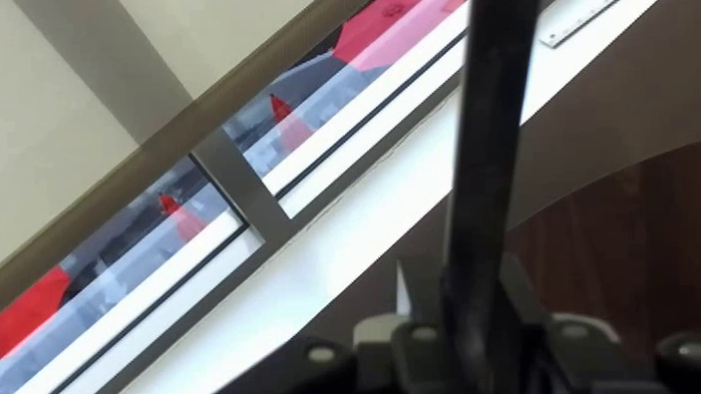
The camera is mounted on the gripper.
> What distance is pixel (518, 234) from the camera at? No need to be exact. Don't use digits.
sixty centimetres
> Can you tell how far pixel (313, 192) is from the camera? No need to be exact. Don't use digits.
ninety-nine centimetres
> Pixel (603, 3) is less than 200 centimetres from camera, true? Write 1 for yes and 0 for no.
1
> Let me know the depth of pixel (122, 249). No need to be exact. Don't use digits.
one hundred three centimetres
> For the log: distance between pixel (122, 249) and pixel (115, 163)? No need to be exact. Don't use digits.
thirty-one centimetres
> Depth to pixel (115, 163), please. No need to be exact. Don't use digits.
seventy-five centimetres
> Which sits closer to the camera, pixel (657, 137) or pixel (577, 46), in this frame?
pixel (577, 46)
